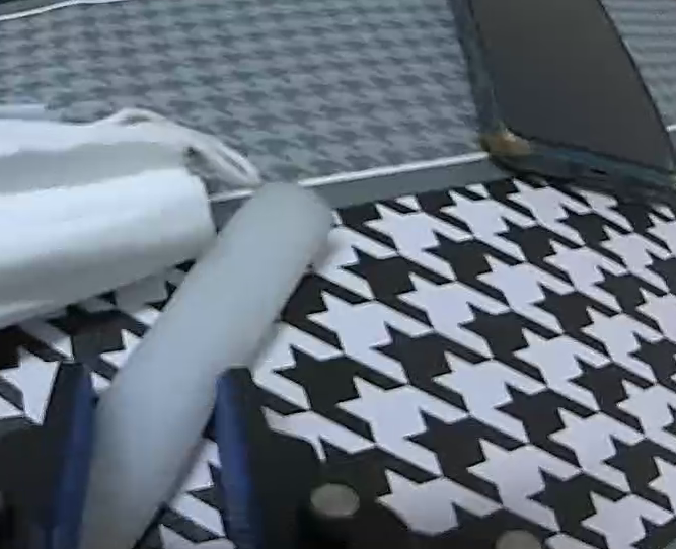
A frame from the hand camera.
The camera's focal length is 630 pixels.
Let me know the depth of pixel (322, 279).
6.1 in
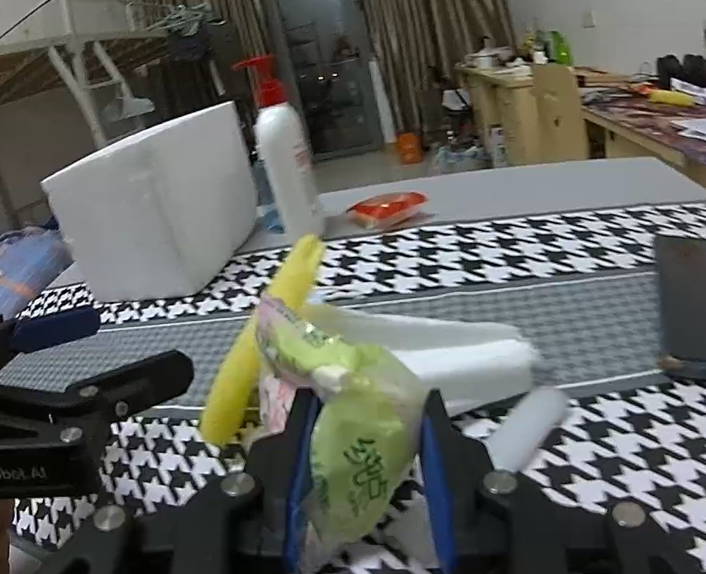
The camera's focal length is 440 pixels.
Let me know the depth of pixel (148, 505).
7.8 in
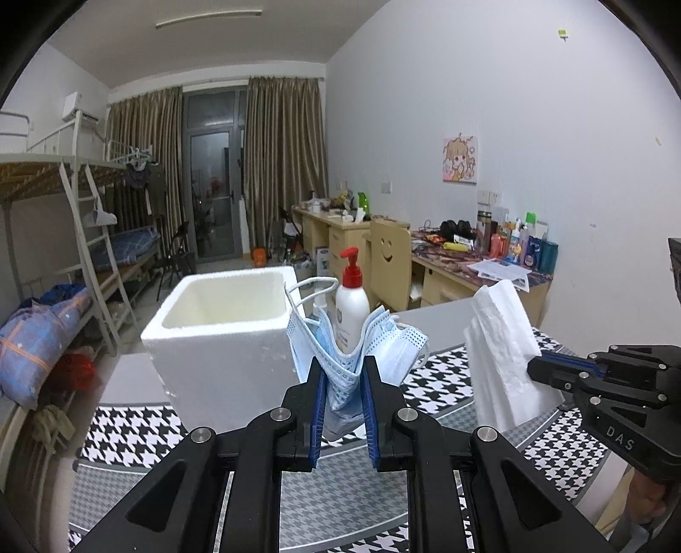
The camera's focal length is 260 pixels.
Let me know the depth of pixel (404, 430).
2.9 in
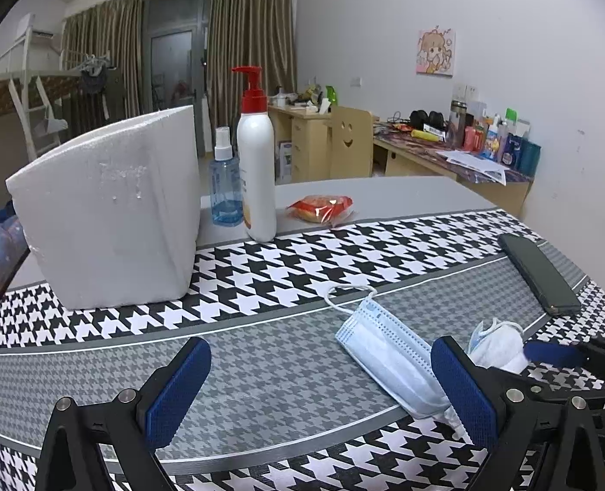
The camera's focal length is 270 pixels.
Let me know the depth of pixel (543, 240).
13.4 in
